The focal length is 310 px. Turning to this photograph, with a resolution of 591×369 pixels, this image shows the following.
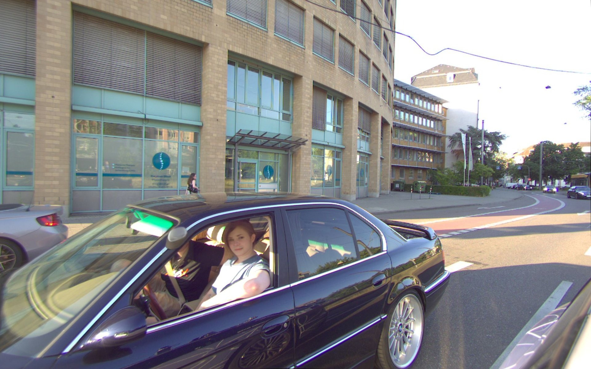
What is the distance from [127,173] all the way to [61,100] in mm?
3115

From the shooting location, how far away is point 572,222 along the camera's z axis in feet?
40.7

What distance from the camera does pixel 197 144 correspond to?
1331 cm

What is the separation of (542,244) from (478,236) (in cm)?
141

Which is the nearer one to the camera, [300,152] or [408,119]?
[300,152]

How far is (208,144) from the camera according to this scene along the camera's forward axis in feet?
42.2

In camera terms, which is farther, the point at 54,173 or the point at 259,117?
the point at 259,117

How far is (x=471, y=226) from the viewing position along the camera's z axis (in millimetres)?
10869

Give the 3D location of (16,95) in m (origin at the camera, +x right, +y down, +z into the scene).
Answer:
(-8.85, -2.65, 9.85)

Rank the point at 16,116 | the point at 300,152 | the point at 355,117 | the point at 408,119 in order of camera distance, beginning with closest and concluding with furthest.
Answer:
the point at 16,116 < the point at 300,152 < the point at 355,117 < the point at 408,119

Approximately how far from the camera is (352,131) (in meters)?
20.8

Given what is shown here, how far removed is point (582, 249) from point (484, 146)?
49.5 metres

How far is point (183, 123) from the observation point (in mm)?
12945

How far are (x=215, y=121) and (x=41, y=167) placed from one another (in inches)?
238

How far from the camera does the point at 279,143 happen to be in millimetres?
16154

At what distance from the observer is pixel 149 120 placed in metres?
12.1

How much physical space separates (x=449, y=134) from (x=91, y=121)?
57.3 m

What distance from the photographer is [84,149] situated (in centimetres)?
1091

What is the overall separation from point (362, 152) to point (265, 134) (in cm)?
1075

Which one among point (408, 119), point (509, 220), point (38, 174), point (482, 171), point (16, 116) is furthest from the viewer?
point (408, 119)

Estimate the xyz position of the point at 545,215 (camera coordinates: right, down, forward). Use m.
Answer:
(12.82, 1.66, 15.45)

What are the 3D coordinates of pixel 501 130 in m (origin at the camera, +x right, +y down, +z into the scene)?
(35.94, -8.24, 52.19)
